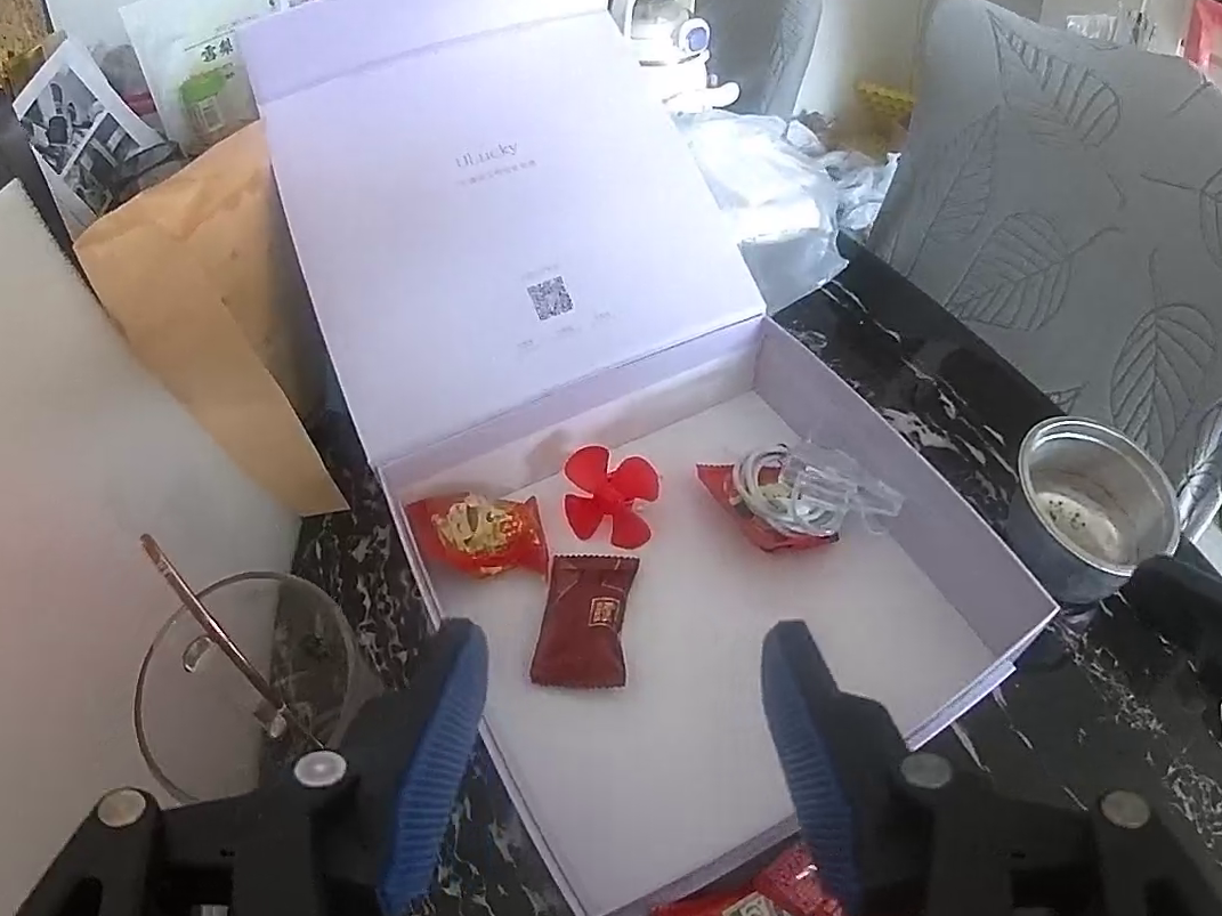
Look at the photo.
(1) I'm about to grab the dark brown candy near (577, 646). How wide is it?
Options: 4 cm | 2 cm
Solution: 4 cm
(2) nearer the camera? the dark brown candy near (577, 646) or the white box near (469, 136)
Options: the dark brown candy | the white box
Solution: the dark brown candy
